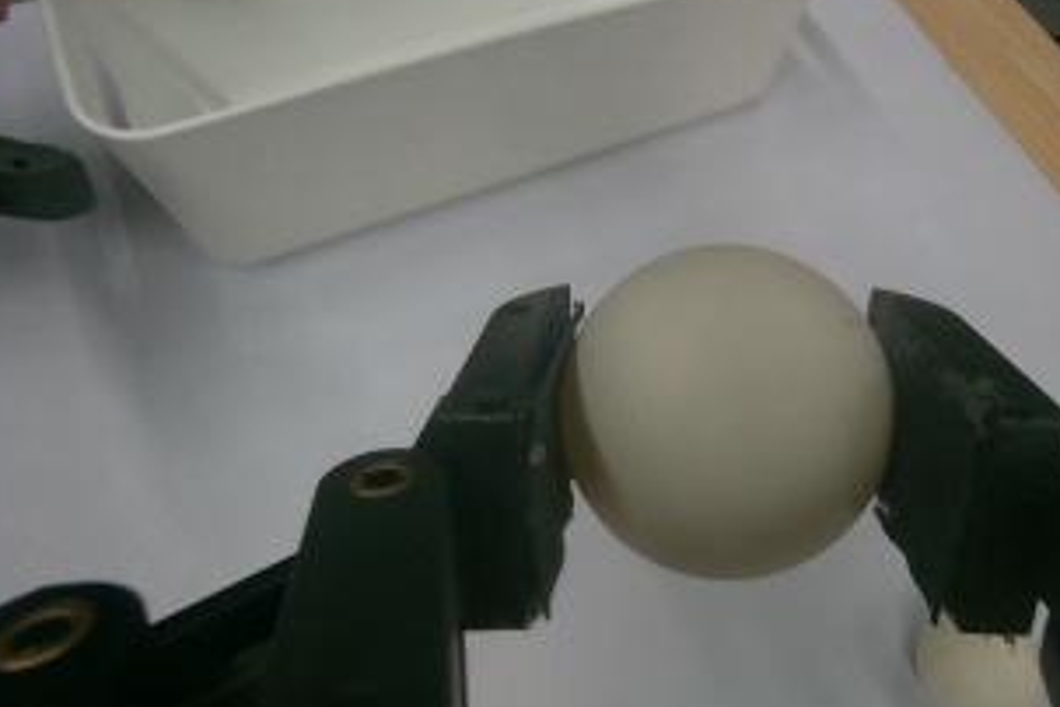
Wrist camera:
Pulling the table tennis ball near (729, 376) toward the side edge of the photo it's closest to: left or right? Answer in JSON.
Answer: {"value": "right"}
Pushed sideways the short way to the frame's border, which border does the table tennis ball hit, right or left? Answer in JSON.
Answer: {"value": "right"}
